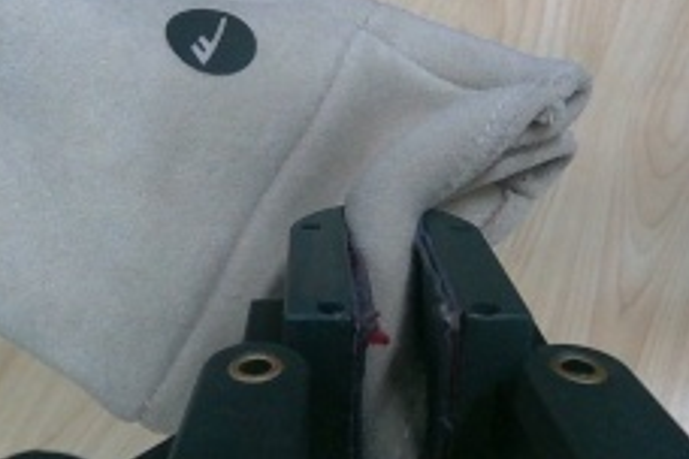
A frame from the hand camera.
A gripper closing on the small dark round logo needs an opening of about 17 mm.
